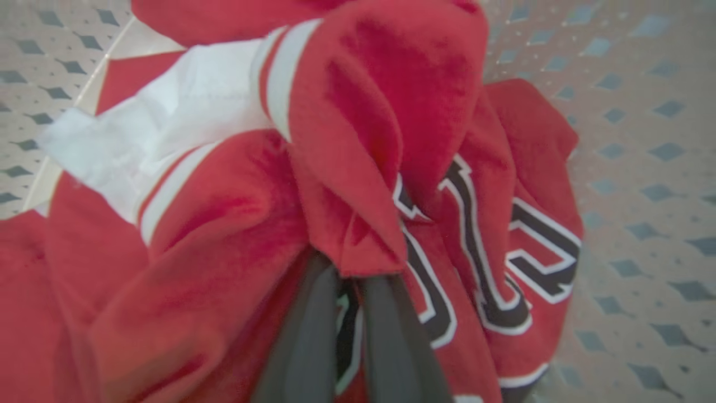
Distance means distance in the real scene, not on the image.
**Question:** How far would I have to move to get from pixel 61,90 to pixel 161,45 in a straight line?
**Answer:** 4.7 centimeters

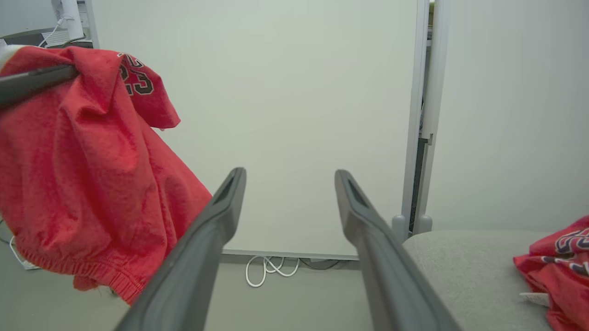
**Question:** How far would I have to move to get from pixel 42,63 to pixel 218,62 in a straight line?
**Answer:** 56.5 centimeters

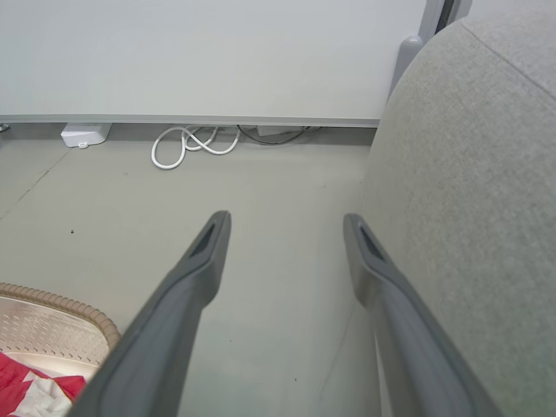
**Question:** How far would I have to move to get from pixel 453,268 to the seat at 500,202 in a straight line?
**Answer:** 3.9 centimeters

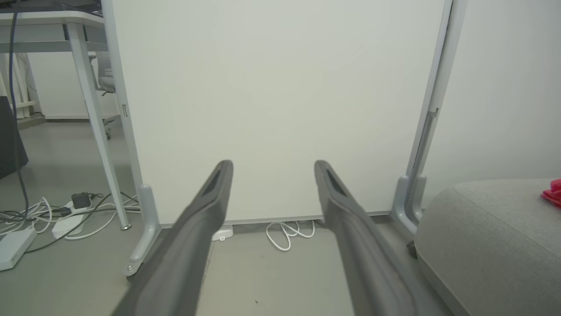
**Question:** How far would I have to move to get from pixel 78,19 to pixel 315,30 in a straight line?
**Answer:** 69.0 centimeters

